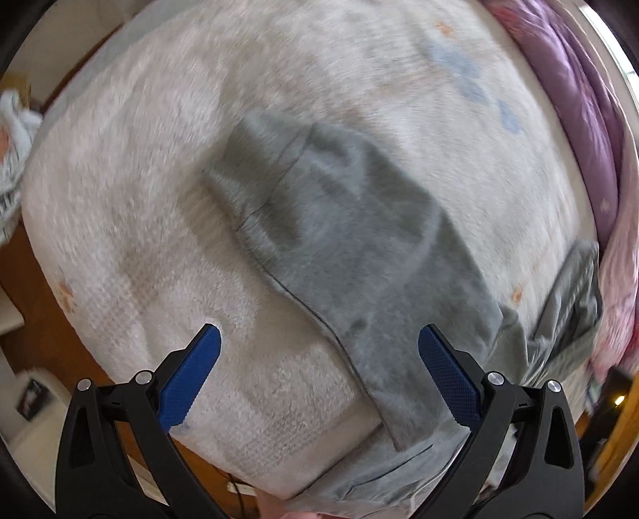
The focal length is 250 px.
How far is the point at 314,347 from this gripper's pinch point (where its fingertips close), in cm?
6.8

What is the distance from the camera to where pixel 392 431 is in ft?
0.706

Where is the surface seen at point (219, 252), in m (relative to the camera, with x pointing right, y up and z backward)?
(-0.073, 0.003, -0.168)

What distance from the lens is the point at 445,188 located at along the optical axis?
194 mm

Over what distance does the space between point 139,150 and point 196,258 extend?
0.104m

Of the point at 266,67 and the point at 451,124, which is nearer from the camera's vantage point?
the point at 266,67

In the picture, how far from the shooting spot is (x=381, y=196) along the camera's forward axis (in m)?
0.181

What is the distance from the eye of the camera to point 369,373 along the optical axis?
0.652 ft

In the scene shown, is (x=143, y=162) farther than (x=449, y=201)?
No

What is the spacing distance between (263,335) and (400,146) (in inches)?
7.40

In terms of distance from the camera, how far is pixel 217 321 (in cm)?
17.1

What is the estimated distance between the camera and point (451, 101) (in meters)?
0.186

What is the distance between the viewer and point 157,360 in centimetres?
16.2

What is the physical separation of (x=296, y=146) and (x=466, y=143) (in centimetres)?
17.0

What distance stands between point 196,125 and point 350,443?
33.4cm

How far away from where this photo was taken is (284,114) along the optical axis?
0.160 meters

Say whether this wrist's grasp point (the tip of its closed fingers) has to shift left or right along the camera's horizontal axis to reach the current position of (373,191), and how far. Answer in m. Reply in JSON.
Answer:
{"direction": "right", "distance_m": 0.041}

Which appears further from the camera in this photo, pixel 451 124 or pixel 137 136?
pixel 451 124

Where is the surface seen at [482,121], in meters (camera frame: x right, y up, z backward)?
(0.181, 0.152, -0.197)

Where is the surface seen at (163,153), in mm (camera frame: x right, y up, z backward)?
(-120, 80, -148)

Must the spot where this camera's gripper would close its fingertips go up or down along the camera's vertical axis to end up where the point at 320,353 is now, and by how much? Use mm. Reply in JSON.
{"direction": "down", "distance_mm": 44}

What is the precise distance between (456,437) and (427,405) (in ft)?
0.404

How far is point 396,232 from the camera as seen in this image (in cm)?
18.6

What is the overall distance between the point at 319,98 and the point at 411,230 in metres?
0.129

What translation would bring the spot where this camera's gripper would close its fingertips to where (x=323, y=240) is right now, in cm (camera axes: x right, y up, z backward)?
(0.3, 4.7, -4.7)
